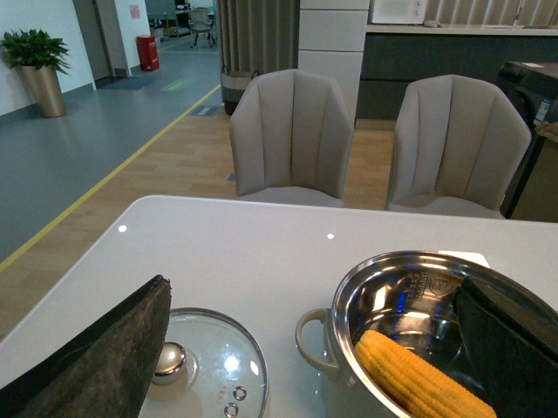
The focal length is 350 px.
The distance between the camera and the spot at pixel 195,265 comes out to 25 inches.
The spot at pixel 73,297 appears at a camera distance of 23 inches.
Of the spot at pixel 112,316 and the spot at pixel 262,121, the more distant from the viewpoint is the spot at pixel 262,121.
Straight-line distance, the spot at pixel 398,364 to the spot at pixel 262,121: 47 inches.
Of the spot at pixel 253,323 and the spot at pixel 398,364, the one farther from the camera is the spot at pixel 253,323.
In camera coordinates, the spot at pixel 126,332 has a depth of 3 inches.
